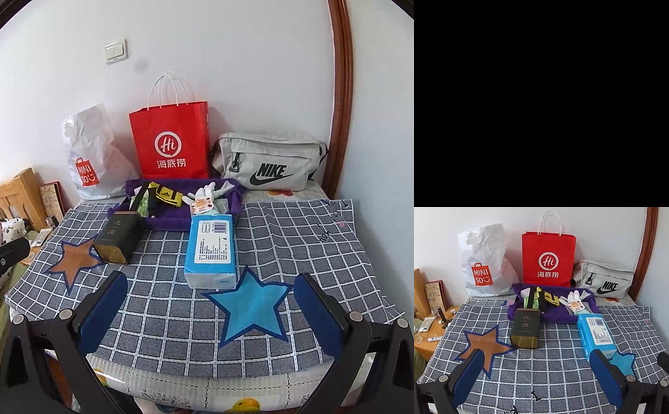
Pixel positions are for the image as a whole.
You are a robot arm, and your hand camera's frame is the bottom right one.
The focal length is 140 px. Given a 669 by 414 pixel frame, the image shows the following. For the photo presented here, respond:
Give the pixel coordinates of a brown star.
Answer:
[486,346]

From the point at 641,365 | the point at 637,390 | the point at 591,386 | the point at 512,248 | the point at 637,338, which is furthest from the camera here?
the point at 512,248

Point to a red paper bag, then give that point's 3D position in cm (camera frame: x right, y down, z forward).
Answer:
(548, 259), at (3.2, -22.1, 55.4)

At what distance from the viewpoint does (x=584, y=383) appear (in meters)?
0.310

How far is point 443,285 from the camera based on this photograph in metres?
0.709

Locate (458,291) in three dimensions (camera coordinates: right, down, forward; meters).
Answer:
(-0.541, -0.125, 0.752)

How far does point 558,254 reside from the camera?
1.767 ft

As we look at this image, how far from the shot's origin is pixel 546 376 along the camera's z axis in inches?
12.88

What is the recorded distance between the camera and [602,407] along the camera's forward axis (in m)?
0.251

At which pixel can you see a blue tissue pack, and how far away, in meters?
[597, 334], 0.376 meters

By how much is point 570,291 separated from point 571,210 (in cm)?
41.5

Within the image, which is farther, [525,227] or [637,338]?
[525,227]

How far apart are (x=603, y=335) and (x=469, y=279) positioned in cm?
57.1

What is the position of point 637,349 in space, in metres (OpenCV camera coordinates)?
(0.359, 0.145, 0.392)

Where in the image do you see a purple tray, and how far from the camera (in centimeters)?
[554, 315], 47.0 centimeters

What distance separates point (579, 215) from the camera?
524mm

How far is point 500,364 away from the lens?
1.117 ft

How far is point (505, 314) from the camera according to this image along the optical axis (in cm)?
50.4

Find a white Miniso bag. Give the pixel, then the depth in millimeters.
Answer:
(483,263), 459 millimeters

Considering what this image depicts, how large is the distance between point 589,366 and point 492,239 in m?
0.533

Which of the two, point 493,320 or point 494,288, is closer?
point 493,320

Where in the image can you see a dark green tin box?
[525,328]

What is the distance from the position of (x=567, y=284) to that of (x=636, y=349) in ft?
1.395
